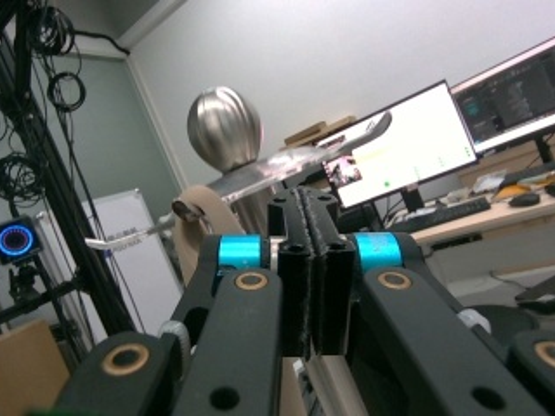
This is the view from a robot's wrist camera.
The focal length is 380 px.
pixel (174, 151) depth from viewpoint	3.75 m
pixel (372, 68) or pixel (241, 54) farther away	pixel (241, 54)
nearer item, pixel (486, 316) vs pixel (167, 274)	pixel (486, 316)
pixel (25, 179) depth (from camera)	1.28 m
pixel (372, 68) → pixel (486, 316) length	2.16 m
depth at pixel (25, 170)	1.27 m
